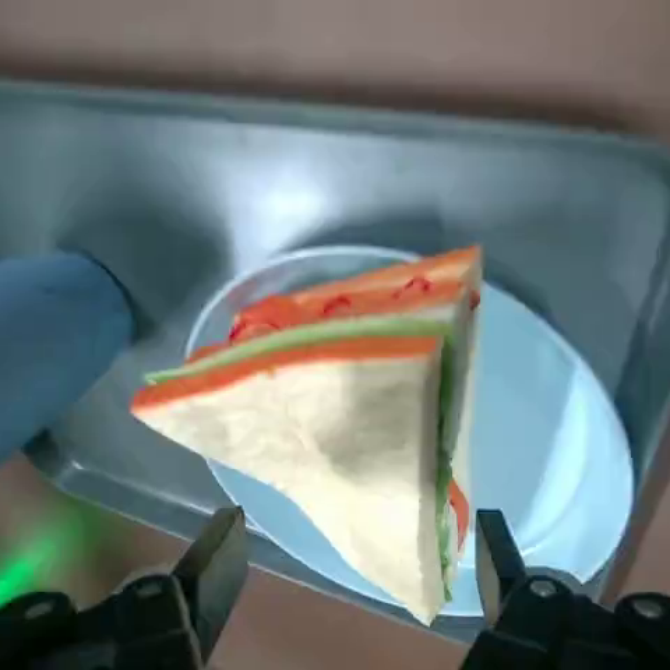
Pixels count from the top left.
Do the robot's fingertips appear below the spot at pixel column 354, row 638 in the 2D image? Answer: No
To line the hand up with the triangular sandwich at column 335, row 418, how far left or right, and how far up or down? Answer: Left 0.7 cm, then up 3.3 cm
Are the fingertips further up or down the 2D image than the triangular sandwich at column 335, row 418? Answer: Down
